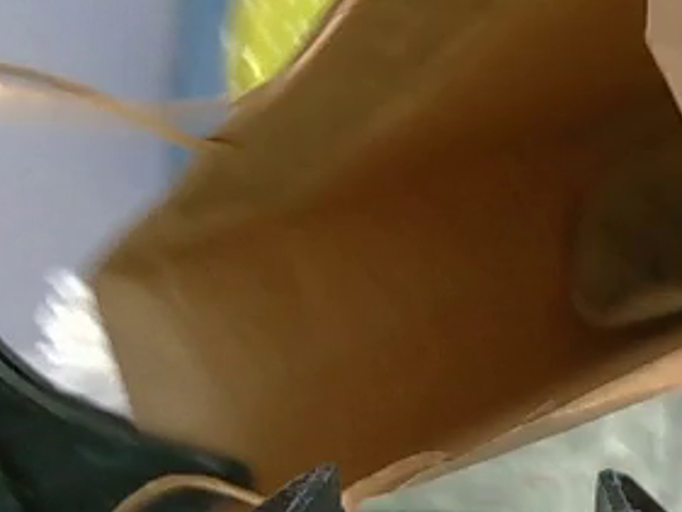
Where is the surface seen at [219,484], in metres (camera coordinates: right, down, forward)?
(-0.045, 0.086, 0.362)

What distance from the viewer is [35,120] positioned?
94.6cm

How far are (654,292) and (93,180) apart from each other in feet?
2.052

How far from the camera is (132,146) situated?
0.998 meters

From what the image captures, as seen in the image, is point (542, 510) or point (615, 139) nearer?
point (615, 139)

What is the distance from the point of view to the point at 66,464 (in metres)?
0.340

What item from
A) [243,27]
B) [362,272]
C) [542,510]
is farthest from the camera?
[243,27]

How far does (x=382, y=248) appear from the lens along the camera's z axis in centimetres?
43.1

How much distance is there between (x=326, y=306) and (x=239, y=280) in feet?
0.135

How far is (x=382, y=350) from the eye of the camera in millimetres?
423

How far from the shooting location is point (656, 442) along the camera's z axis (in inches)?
20.86

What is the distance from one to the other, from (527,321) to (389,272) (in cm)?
9.6

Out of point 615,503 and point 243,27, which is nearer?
point 615,503

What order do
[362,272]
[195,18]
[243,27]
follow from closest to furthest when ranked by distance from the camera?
1. [362,272]
2. [243,27]
3. [195,18]

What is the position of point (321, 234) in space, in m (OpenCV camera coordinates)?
(-0.007, -0.009, 0.412)

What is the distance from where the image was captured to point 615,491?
13.0 centimetres

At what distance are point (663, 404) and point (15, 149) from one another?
647 millimetres

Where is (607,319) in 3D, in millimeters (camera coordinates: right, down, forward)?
(145, 33, 505)

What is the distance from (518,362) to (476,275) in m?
0.051

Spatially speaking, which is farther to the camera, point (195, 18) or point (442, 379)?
point (195, 18)

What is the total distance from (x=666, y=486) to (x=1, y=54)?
71.2 centimetres

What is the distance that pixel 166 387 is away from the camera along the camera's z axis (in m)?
0.363

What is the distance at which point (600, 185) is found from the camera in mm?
519
